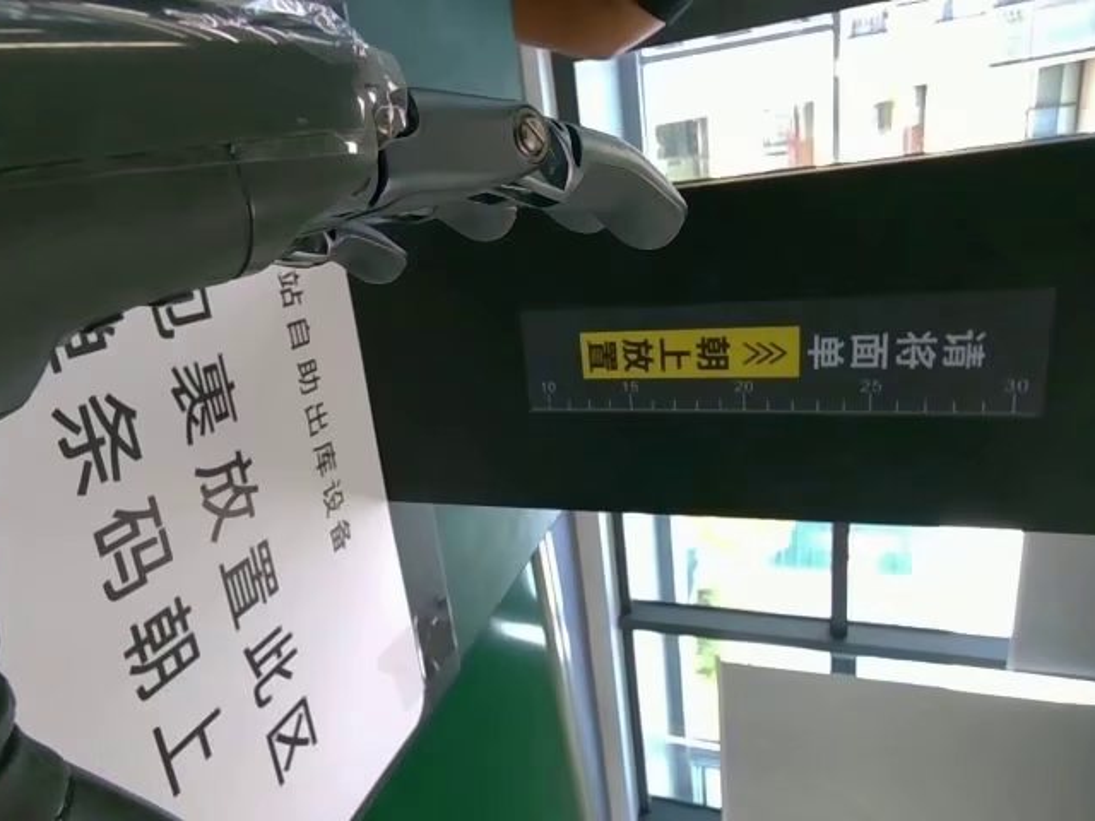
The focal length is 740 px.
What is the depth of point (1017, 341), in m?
0.275
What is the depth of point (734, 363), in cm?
32.0
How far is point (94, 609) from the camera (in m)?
0.247
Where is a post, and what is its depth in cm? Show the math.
Location: (789, 361)
Edge pixels: (782, 175), (782, 517)
Size in pixels = 517 - 175 = 342 px
True size: about 14.8 cm
Distance = focal length * true size / size in pixels = 740 * 14.8 / 342 = 32.0 cm
